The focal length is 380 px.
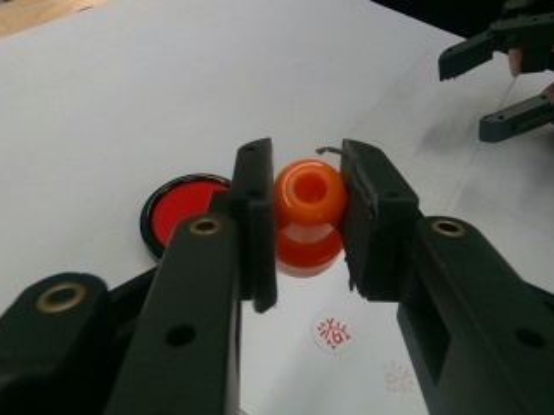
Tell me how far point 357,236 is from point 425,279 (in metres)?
0.024

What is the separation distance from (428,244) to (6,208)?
24.1 centimetres

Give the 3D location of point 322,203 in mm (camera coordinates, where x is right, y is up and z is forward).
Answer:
(13, 1, 103)

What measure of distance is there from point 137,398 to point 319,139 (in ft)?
0.881

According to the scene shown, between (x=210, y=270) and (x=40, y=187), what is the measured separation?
0.217m

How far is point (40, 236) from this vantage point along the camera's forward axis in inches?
8.41

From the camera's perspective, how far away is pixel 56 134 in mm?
264

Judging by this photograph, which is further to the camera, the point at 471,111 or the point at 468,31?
the point at 468,31

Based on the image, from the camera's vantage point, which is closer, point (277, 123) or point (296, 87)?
point (277, 123)

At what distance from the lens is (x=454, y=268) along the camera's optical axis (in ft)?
0.215

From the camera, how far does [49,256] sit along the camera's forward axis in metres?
0.206

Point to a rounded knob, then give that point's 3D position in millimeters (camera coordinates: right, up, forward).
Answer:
[309, 215], at (9, -2, 102)

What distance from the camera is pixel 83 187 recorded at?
0.238 meters

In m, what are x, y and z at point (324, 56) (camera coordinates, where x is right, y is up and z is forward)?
(0.048, 0.152, 0.377)

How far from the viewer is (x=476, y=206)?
272 mm

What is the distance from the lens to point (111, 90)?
0.301 meters

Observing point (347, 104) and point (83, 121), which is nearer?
point (83, 121)

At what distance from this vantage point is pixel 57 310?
5.8 cm
